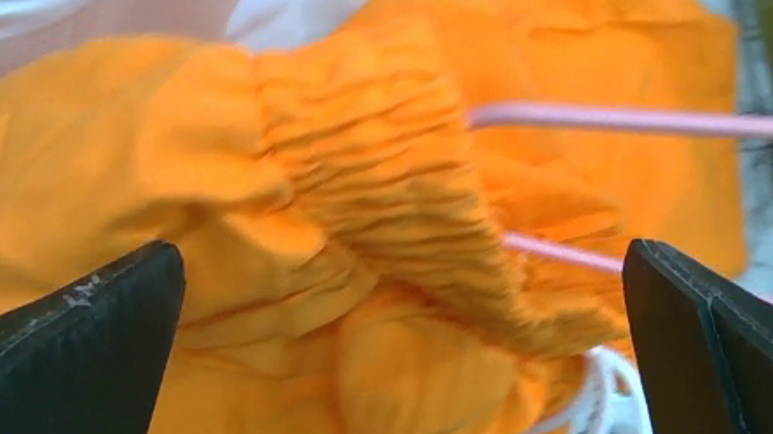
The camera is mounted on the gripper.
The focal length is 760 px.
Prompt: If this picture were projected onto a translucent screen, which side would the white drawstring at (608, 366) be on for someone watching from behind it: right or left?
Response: left

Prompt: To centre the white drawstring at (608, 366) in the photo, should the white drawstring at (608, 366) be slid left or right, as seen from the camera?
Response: left

